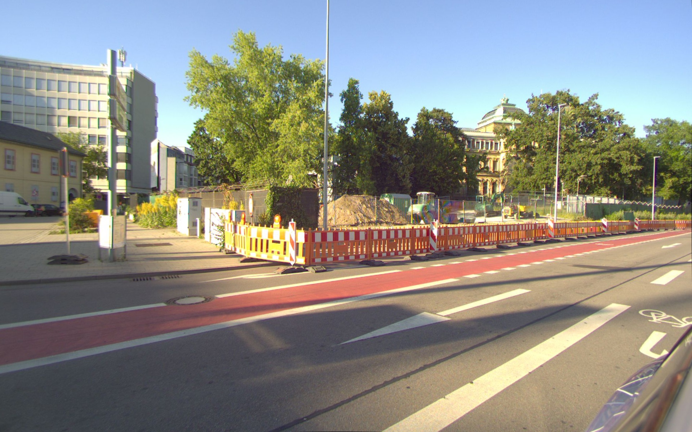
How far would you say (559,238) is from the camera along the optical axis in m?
20.3

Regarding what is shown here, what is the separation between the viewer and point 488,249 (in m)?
15.1

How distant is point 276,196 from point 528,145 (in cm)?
7293

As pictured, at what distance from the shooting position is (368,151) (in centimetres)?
4628

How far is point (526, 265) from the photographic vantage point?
1046 centimetres

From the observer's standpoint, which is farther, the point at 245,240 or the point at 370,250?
the point at 370,250

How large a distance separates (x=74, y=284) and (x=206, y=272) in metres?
2.74

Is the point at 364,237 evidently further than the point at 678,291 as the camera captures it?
Yes

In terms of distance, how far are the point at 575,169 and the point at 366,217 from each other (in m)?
53.0

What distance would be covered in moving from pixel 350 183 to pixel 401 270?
37852 mm

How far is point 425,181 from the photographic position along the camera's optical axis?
51.5 m

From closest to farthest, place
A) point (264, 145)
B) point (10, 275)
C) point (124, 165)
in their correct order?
point (10, 275) < point (264, 145) < point (124, 165)

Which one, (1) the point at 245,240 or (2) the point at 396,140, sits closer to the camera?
(1) the point at 245,240

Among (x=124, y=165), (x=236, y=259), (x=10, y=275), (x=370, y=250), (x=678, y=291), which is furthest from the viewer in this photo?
(x=124, y=165)

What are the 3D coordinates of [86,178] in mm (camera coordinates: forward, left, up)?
(62995, 44861, 5605)

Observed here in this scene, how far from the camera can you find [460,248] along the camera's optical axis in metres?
15.7

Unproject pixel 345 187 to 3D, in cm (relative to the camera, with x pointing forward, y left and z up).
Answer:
(4822, -58, 320)

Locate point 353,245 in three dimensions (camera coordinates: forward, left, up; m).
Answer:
(14.74, -0.51, -1.35)

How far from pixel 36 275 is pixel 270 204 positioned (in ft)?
27.7

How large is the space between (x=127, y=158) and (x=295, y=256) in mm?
79506

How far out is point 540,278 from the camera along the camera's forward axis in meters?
8.23

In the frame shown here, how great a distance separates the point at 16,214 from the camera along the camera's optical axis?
36.9m

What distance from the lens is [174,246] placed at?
13.2 m
